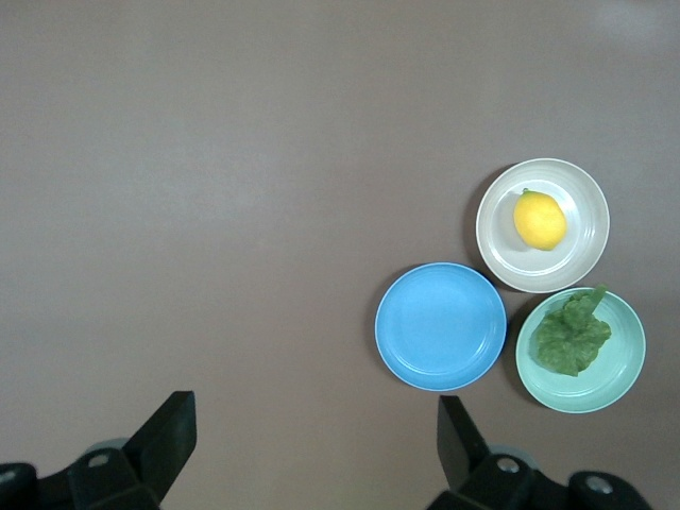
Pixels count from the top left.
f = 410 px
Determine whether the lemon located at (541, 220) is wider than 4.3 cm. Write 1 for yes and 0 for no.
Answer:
1
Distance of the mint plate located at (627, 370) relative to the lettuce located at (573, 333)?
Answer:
Roughly 11.3 cm.
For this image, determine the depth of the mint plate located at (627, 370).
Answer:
Roughly 64.0 cm.
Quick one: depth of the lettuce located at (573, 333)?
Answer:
Roughly 62.6 cm.
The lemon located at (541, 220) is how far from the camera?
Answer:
Roughly 56.7 cm.
